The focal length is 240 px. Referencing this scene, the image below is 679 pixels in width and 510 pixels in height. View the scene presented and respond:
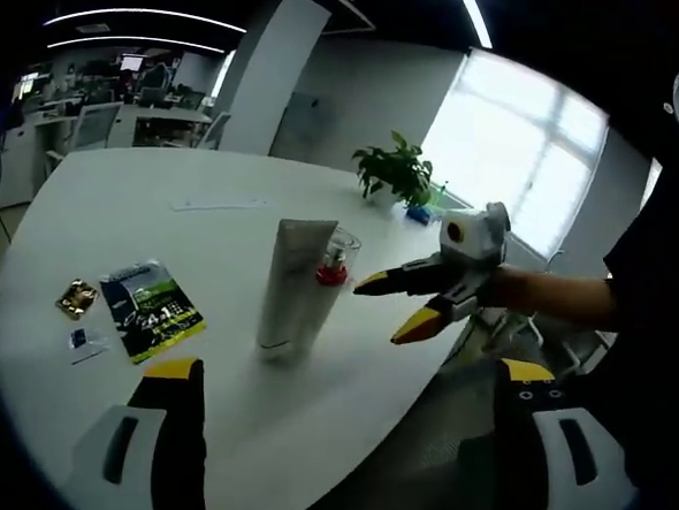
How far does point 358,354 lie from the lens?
338mm

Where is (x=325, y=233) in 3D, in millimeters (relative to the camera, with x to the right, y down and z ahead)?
(-13, -19, 212)

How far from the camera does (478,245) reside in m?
0.235

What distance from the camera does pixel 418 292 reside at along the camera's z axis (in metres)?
0.295

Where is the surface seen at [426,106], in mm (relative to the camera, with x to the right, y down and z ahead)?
(966, -1685, 2261)

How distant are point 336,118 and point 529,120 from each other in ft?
8.103

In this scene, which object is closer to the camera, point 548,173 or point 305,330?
point 305,330

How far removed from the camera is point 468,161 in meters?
2.120

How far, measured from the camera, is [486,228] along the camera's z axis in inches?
9.25

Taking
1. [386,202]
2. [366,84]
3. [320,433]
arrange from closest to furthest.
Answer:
[320,433] < [386,202] < [366,84]

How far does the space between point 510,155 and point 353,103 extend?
2.083 metres

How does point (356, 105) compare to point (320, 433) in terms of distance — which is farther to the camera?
point (356, 105)

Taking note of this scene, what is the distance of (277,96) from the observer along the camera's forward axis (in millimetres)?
2532

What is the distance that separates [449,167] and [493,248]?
2.432 metres

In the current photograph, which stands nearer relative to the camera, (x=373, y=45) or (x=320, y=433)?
(x=320, y=433)

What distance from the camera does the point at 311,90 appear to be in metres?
3.210

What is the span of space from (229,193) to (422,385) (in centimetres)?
65.0

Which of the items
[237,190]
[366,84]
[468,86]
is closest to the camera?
[237,190]

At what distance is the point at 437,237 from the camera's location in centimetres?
112.6

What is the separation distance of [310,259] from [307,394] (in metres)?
0.165

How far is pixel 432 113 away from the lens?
7.347 ft

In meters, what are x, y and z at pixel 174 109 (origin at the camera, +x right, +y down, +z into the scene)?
(-2.031, -1.744, 2.052)

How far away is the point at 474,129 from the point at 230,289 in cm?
264.8
